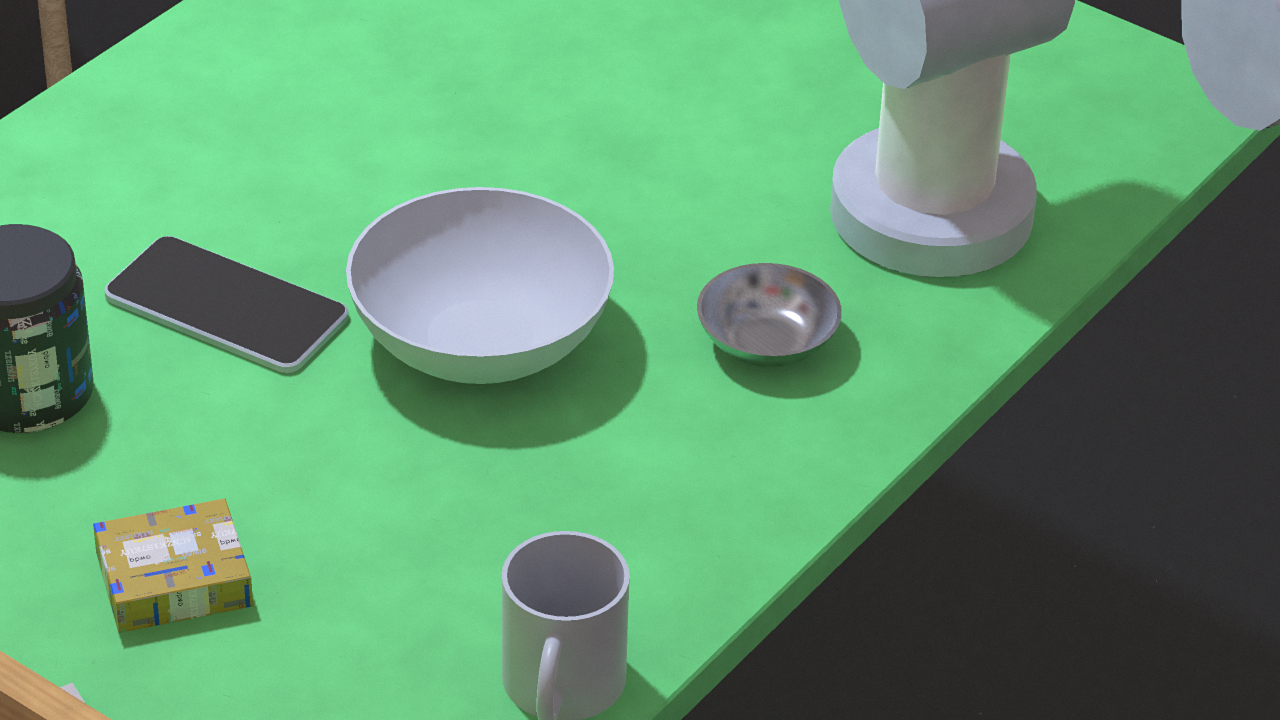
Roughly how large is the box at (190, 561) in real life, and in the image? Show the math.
Actual span ≈ 8.6 cm
Opposite edges: (103, 578), (242, 551)
Span in pixels = √((242 - 103)² + (578 - 551)²) = 142 px
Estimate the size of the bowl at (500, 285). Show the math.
Actual span ≈ 17.4 cm
Opposite edges: (348, 285), (611, 285)
Span in pixels = 611 - 348 = 263 px
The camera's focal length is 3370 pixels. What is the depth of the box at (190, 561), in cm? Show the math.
Distance from the camera = focal length × actual span / span in pixels = 3370 × 8.6 / 142 = 204.1 cm
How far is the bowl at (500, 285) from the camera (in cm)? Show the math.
Distance from the camera = focal length × actual span / span in pixels = 3370 × 17.4 / 263 = 223.0 cm
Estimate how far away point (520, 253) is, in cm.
229.1
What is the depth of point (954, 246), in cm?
229.7
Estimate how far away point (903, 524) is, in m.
3.40
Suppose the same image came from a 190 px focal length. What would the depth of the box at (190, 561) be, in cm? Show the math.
Distance from the camera = focal length × actual span / span in pixels = 190 × 8.6 / 142 = 11.5 cm
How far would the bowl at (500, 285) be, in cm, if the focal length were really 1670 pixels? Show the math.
Distance from the camera = focal length × actual span / span in pixels = 1670 × 17.4 / 263 = 110.5 cm
